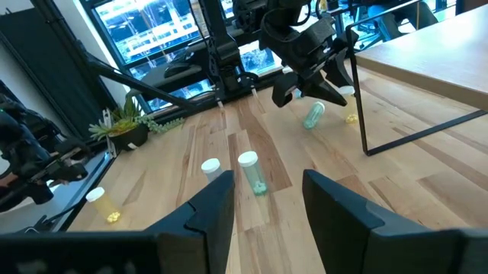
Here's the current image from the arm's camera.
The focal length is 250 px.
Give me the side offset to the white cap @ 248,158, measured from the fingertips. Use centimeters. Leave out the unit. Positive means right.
-1.3

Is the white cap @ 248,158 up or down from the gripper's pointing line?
down

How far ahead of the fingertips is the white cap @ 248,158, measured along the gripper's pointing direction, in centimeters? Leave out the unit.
20.5

